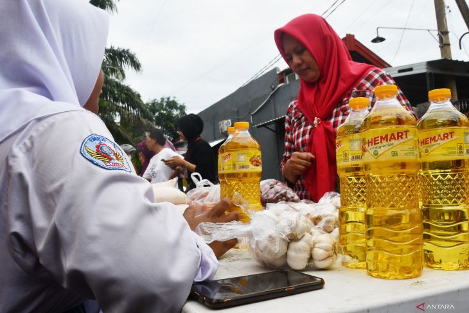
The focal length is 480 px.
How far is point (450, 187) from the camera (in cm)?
71.6
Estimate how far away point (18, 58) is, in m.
0.712
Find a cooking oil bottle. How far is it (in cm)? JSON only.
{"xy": [391, 189], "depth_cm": 70.5}
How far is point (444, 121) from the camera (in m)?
0.715
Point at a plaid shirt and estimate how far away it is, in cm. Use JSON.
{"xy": [335, 117], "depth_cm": 120.8}
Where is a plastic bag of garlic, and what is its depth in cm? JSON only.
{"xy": [285, 233], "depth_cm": 74.5}
